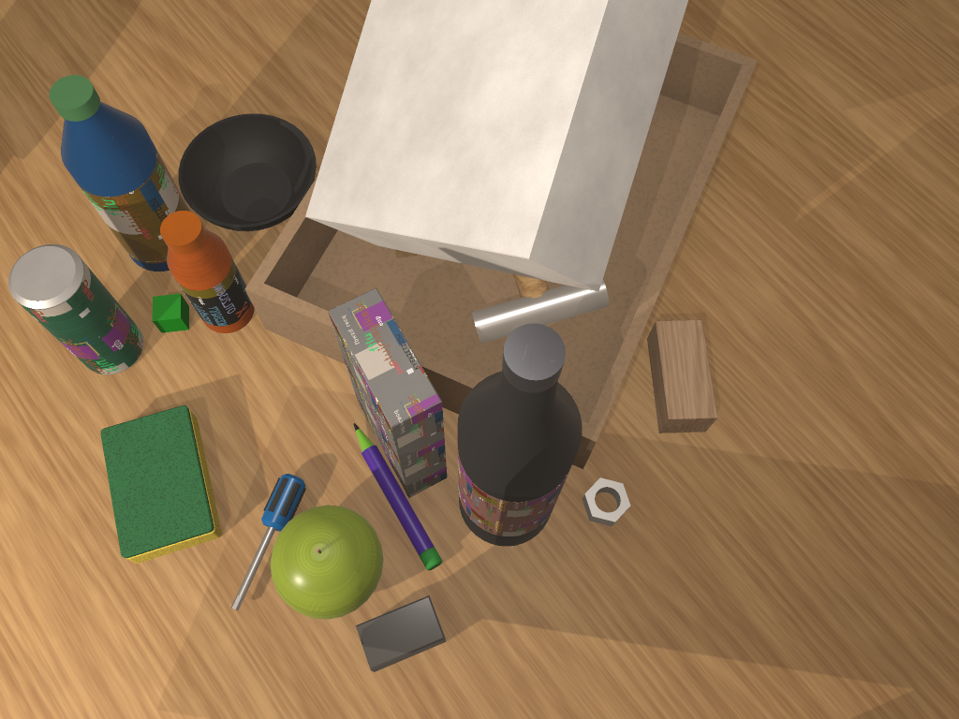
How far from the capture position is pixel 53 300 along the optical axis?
60.2 centimetres

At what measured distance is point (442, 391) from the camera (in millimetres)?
681

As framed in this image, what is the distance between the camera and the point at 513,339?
0.411m

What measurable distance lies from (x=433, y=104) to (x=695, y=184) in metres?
0.248

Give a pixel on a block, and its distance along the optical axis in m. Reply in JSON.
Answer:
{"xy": [170, 313], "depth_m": 0.720}

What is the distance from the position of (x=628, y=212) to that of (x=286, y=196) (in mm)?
320

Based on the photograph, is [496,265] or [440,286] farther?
[440,286]

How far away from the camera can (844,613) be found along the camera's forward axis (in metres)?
0.656

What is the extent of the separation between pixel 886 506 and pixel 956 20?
548mm

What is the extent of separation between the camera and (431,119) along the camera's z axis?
1.960ft

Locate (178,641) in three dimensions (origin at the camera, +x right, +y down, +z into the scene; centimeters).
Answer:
(-22.7, 21.3, 63.9)

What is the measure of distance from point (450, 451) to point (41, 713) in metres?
0.357

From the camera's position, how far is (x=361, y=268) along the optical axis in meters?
0.763

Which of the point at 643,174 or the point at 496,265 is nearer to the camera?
the point at 496,265

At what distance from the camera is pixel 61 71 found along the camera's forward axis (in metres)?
0.847

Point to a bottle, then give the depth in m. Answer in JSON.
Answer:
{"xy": [117, 169], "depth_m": 0.632}

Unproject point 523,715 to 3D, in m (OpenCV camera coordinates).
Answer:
(0.032, 0.262, 0.624)

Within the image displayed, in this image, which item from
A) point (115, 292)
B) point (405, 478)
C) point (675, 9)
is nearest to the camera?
point (675, 9)

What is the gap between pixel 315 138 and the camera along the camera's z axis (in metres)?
0.821
